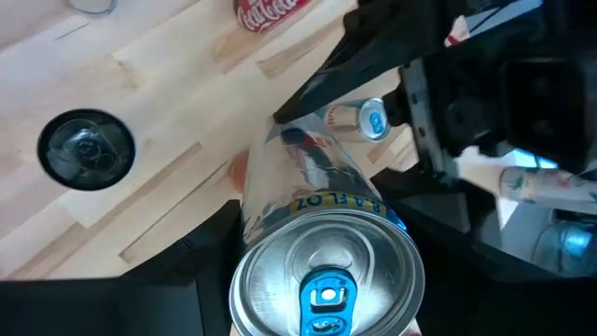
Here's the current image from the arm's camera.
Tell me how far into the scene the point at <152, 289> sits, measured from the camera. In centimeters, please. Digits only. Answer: 4.6
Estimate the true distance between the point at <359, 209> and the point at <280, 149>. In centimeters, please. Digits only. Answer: 5.2
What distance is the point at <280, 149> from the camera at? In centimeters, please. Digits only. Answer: 12.0
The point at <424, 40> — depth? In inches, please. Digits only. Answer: 5.2
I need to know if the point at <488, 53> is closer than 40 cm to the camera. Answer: Yes.
